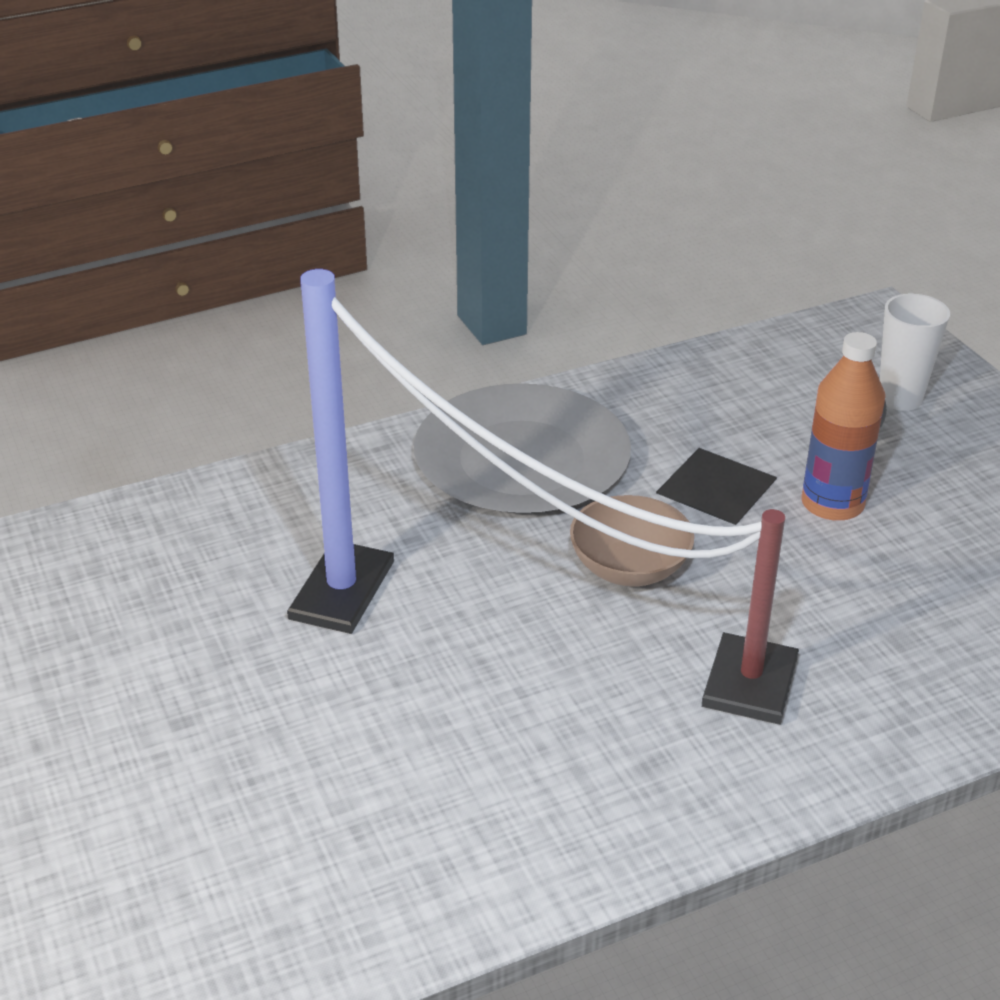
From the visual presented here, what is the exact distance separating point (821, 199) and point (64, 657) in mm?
2833

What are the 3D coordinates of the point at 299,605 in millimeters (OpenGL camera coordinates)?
(-183, -97, -1444)

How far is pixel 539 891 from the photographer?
121.1 centimetres

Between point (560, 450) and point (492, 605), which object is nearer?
point (492, 605)

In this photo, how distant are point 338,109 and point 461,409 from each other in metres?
1.752

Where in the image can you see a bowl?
[626,557]

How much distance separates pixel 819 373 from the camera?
177.1cm

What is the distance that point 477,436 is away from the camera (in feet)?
5.475

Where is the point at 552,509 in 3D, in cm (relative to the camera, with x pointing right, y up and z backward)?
(5.1, -0.9, -154.7)

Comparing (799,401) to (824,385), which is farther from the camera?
(799,401)

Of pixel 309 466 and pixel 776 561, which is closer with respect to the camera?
pixel 776 561

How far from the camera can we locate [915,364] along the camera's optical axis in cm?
167.1

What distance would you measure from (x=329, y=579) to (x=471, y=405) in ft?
1.048

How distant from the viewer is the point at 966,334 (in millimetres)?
3362

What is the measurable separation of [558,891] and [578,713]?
0.189 metres

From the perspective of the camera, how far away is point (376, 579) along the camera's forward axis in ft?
4.835

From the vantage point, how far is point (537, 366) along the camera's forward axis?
326.1 cm

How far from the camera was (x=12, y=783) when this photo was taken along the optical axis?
50.98 inches

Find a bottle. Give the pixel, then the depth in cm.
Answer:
[844, 433], 150.1 cm
